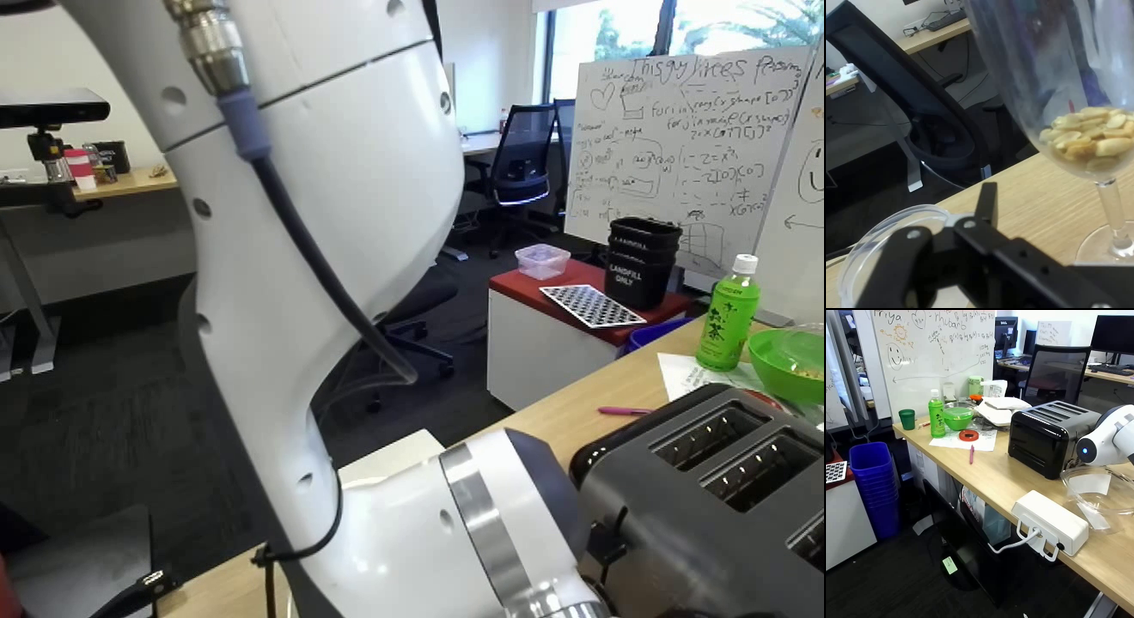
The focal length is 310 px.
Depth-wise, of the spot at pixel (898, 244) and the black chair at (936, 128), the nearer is the spot at pixel (898, 244).
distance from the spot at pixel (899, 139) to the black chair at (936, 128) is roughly 1.34 metres
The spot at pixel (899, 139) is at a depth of 2.52 metres.
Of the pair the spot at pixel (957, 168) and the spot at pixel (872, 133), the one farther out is the spot at pixel (872, 133).
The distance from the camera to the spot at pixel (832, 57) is 2.54 metres.
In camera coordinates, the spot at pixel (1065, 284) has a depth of 0.07 metres.
